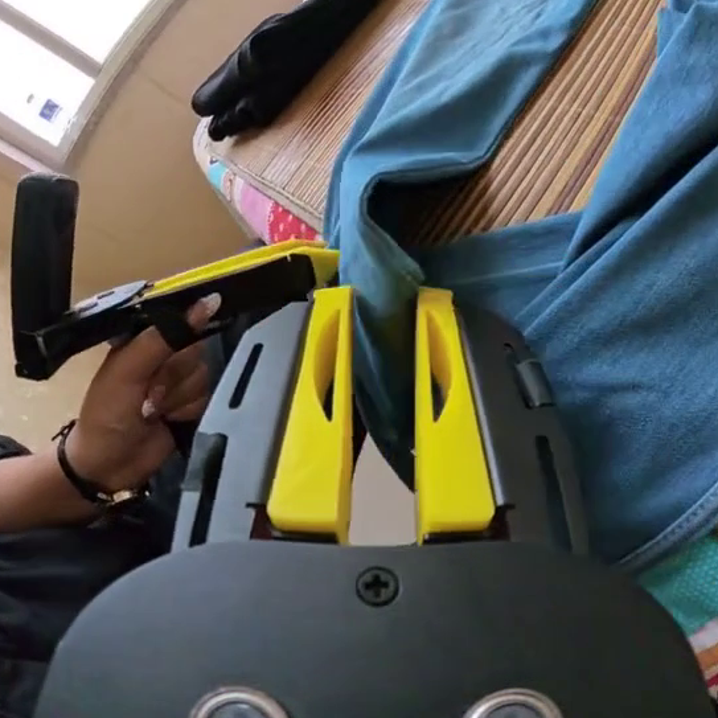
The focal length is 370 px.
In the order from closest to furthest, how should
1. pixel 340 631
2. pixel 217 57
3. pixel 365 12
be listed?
pixel 340 631
pixel 365 12
pixel 217 57

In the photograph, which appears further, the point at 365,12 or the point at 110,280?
the point at 110,280

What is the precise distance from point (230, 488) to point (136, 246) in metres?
1.380

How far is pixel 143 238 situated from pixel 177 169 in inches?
10.82

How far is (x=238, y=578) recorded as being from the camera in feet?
0.168

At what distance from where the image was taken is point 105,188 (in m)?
0.965

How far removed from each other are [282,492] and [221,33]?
4.360ft

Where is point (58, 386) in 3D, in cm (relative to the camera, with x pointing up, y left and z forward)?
(-10.5, 80.4, 80.9)

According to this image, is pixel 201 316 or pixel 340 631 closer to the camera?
pixel 340 631

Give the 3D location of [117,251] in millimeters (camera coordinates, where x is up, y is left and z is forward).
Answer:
(348, 870, 1115)

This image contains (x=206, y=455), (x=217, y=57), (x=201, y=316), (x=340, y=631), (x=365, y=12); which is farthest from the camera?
(x=217, y=57)

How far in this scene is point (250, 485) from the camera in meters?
0.069

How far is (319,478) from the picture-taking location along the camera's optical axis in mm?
70

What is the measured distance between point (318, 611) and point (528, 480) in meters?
0.045

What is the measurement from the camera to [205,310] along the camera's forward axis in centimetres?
17.2

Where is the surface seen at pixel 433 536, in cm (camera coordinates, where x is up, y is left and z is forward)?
(-3.3, -1.3, 6.4)

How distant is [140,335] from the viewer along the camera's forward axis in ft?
0.581

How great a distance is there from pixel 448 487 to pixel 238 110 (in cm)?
48.8

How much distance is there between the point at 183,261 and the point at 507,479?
55.99 inches

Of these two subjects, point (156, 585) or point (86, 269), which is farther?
point (86, 269)

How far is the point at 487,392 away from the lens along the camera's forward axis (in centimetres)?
8.2

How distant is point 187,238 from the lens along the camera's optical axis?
1.207 meters

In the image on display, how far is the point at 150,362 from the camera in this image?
180 millimetres
